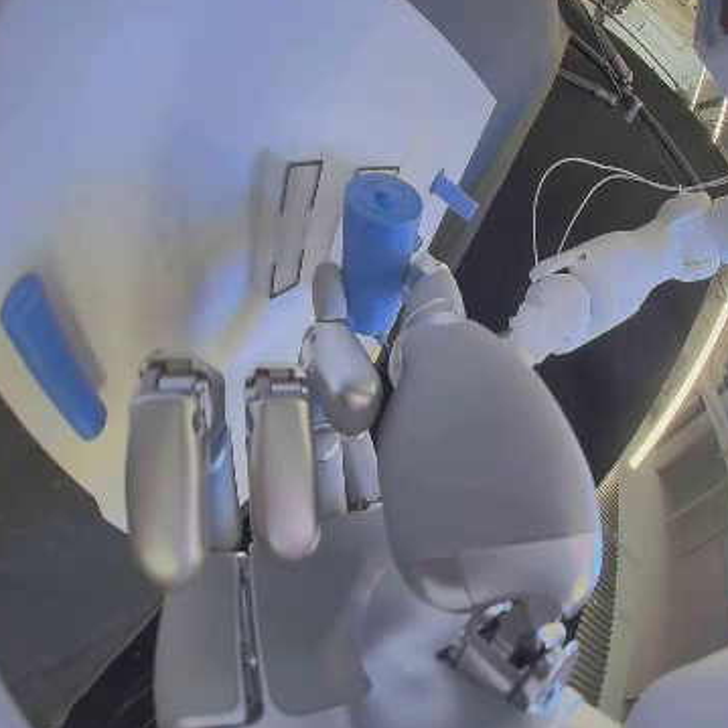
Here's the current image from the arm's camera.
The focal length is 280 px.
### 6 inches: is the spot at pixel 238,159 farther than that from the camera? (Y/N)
N

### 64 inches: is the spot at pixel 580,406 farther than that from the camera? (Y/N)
N

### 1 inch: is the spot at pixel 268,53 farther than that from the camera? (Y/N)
Y

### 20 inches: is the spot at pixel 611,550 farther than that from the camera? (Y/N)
Y

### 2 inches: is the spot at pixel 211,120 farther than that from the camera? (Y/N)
Y

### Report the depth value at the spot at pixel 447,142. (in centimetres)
The spot at pixel 447,142 sits about 19.9 centimetres away.

